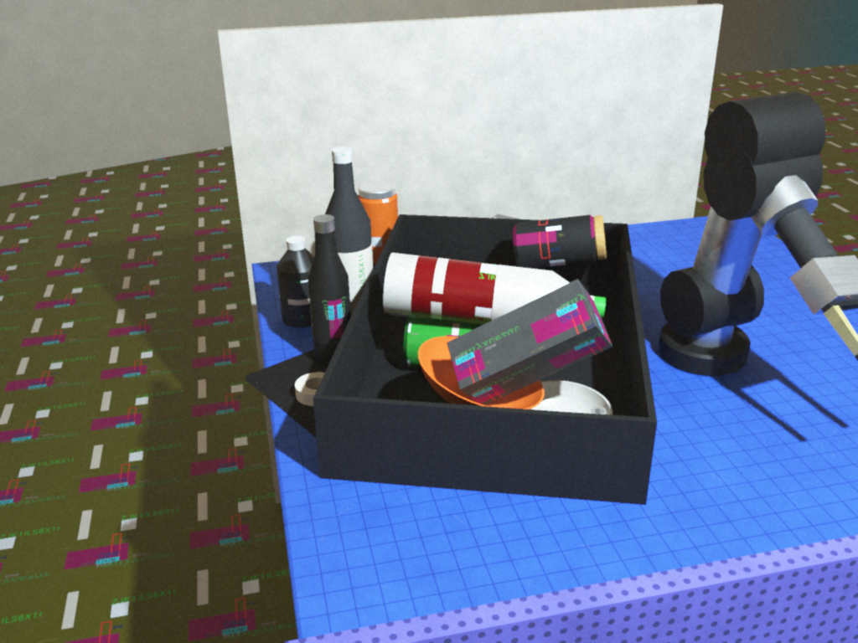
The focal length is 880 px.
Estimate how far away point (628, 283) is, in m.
1.333
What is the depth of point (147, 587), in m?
1.960
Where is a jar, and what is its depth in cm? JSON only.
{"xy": [559, 241], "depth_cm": 142.1}
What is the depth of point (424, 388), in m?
1.272
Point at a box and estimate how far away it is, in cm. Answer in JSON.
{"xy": [529, 343], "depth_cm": 106.5}
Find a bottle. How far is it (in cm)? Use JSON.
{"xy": [328, 291], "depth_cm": 127.0}
